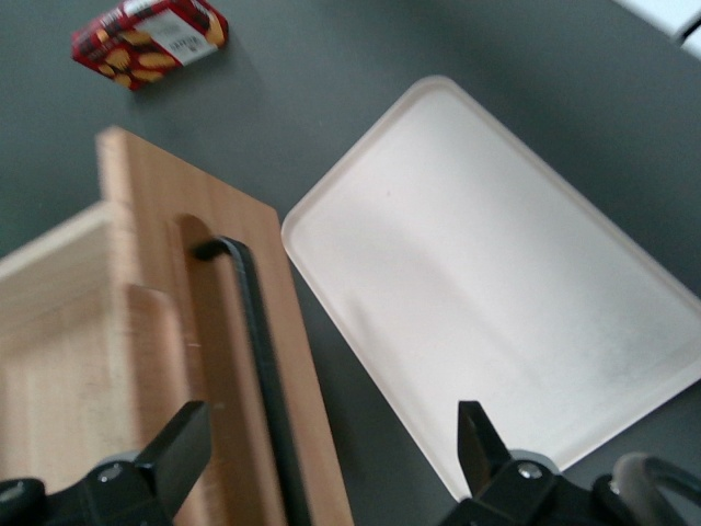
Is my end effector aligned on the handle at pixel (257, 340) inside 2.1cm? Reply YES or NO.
NO

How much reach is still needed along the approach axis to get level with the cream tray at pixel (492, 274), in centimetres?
26.4cm

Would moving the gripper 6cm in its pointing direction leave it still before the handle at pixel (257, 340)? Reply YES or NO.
YES

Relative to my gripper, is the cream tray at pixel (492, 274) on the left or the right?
Right

